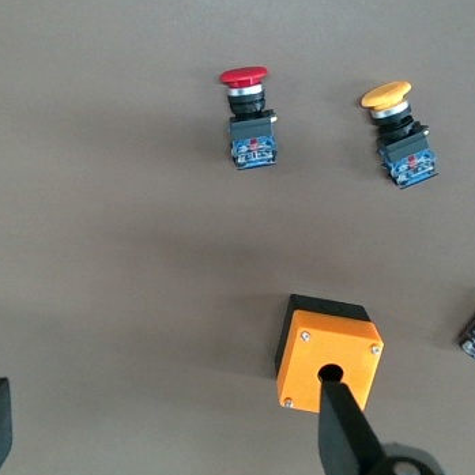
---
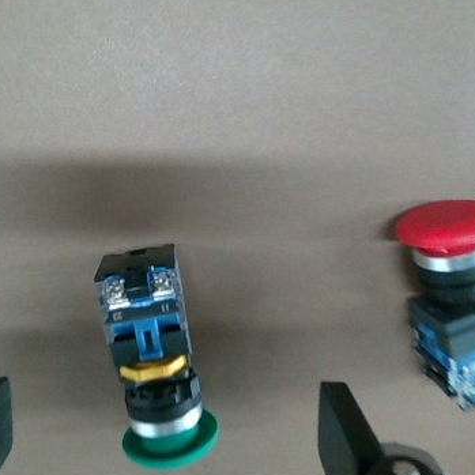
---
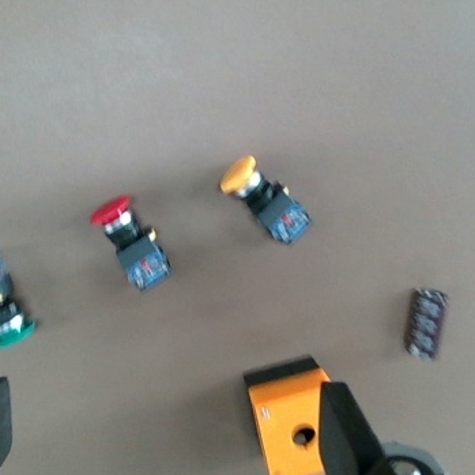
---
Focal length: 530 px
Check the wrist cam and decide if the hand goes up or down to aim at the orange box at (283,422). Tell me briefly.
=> Down from the camera's view.
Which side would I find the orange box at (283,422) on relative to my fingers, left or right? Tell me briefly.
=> Confirmed: right.
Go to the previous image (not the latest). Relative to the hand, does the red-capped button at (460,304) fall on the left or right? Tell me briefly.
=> I'd say right.
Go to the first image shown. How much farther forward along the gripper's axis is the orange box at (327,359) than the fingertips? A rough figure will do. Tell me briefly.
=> 26 centimetres in the pointing direction.
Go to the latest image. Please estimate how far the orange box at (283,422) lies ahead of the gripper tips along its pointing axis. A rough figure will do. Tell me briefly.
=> 27 centimetres ahead.
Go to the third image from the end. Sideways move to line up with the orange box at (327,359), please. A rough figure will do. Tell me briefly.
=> Maybe 12 centimetres right.
